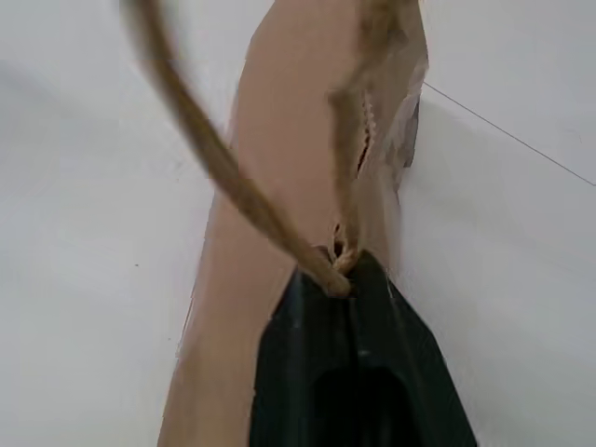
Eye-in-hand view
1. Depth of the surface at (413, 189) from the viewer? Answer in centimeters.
22.5 cm
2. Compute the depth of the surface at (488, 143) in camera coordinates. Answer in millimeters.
246 mm
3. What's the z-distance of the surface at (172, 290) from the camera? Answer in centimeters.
18.6 cm
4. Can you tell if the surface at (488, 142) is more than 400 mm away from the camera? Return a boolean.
False
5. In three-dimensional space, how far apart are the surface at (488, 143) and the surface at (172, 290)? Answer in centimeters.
22.0 cm
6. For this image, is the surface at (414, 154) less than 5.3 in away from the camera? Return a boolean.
False
